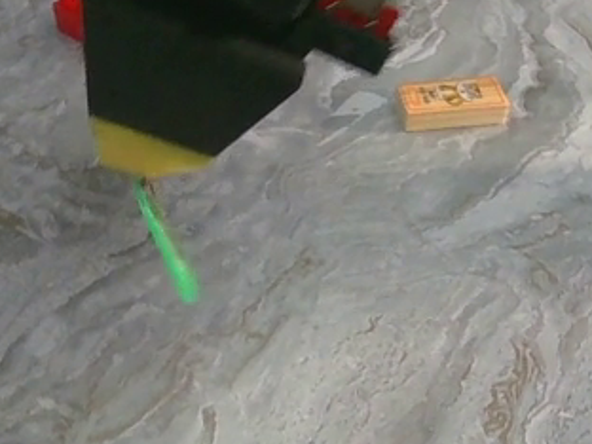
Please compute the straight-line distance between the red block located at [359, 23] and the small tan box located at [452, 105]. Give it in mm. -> They're about 283 mm apart.
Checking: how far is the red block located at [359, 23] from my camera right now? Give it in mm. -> The camera is 161 mm from the red block located at [359, 23].
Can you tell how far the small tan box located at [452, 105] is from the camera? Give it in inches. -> I'd say 16.7 in.
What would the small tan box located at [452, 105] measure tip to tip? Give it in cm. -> My estimate is 6.4 cm.
